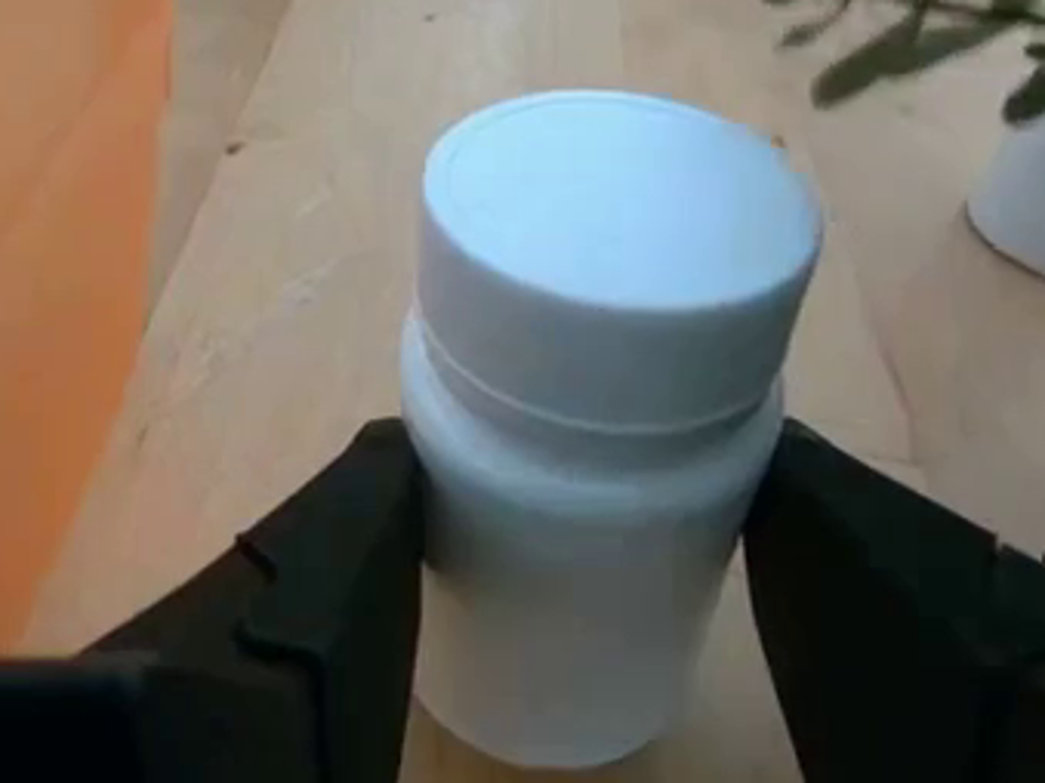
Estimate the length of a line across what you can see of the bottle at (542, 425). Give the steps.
Actual span ~ 3.5 cm
Edges: (402, 407), (772, 455)
Span in the image = sqrt((772 - 402)**2 + (455 - 407)**2) = 373 px
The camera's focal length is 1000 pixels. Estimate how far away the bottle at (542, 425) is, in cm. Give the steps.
Depth = focal length * actual span / span in the image = 1000 * 3.5 / 373 = 9.4 cm
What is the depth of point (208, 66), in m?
0.247
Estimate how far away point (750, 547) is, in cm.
9.8
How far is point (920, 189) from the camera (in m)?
0.261
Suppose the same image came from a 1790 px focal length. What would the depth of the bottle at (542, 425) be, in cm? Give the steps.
Depth = focal length * actual span / span in the image = 1790 * 3.5 / 373 = 16.8 cm
